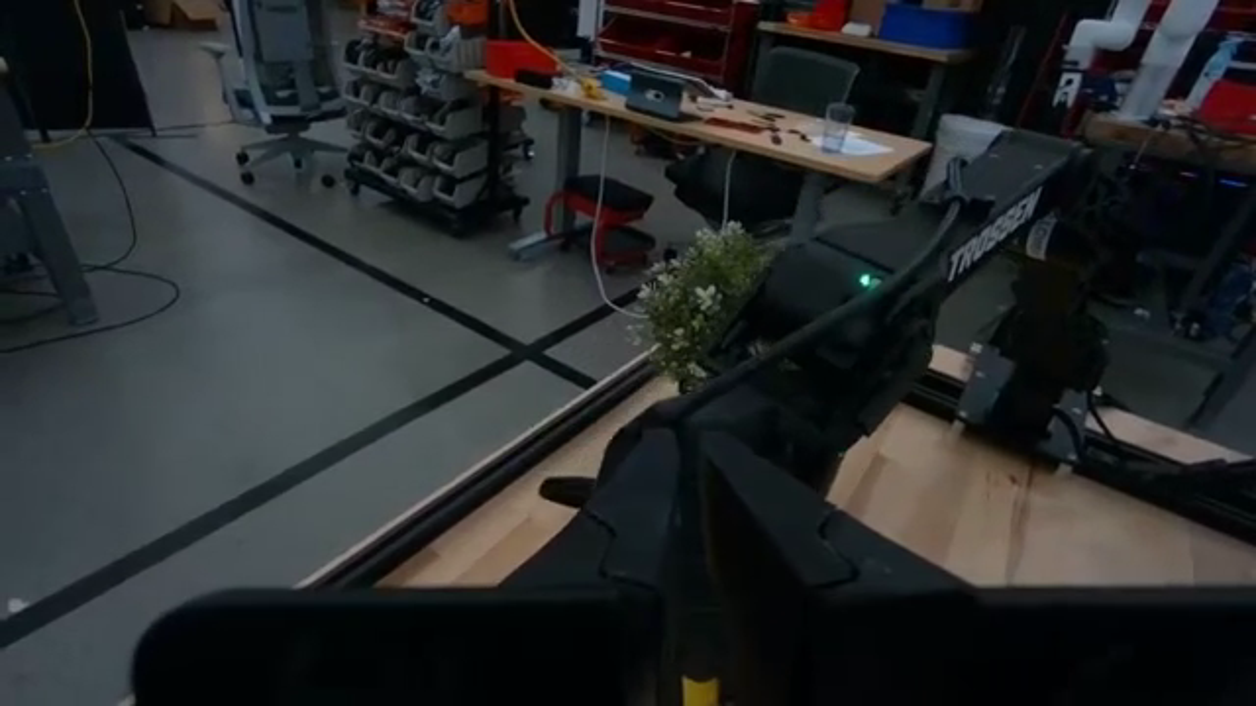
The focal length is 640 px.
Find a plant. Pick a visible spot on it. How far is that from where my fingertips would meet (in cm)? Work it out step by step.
Where the fingertips would meet: pixel (691, 470), depth ≈ 11.0 cm
Plant: pixel (699, 285), depth ≈ 54.0 cm
Forward = object depth - fingertip depth = 54.0 - 11.0 = 43.0 cm
Right of the fingertips ≈ 4.7 cm
Down from the fingertips ≈ -8.2 cm
Distance = sqrt(forward^2 + right^2 + down^2) = sqrt(43.0^2 + 4.7^2 + (-8.2)^2) = 44.0 cm
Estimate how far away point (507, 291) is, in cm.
290.9
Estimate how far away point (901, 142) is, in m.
2.458
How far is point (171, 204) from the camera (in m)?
3.362
